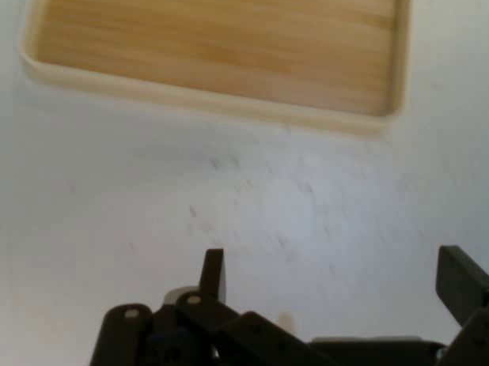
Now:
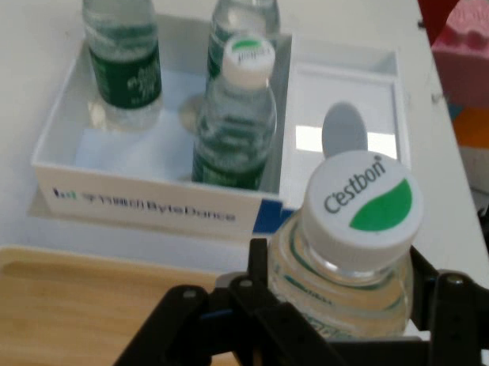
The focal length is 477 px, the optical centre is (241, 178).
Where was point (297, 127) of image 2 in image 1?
out of view
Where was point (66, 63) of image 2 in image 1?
out of view
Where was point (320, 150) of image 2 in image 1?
out of view
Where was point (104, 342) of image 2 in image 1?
out of view
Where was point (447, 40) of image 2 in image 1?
out of view
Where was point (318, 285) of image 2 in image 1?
out of view
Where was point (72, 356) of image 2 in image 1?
out of view
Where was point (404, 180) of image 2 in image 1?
out of view
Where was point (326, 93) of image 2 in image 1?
out of view
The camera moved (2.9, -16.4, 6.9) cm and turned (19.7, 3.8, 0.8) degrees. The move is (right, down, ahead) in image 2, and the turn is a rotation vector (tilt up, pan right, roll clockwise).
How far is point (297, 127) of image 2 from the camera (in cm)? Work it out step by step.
In image 1: out of view, so can't triangulate
Estimated depth ~ 41.7 cm
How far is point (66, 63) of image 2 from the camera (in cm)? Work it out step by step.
In image 1: out of view, so can't triangulate
Estimated depth ~ 52.0 cm
